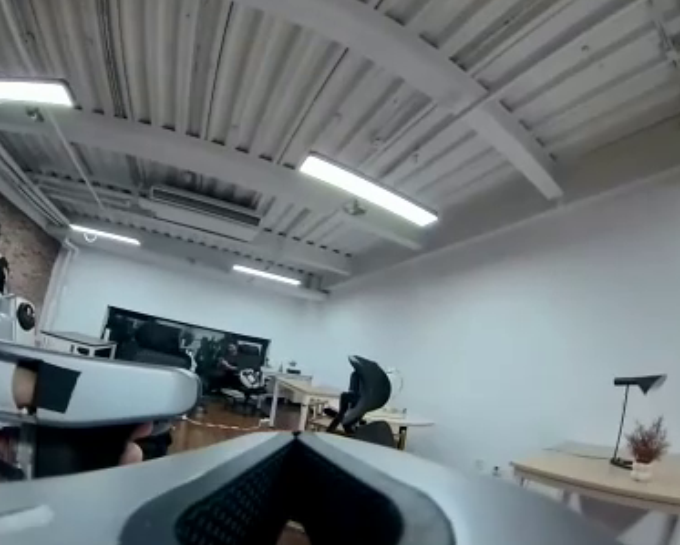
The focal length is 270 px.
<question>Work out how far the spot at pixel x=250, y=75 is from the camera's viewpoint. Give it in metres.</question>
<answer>Approx. 1.68 m</answer>
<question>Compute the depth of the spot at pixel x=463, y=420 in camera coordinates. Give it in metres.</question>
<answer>Approx. 2.36 m</answer>
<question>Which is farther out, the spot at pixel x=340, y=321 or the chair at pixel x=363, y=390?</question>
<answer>The spot at pixel x=340, y=321</answer>
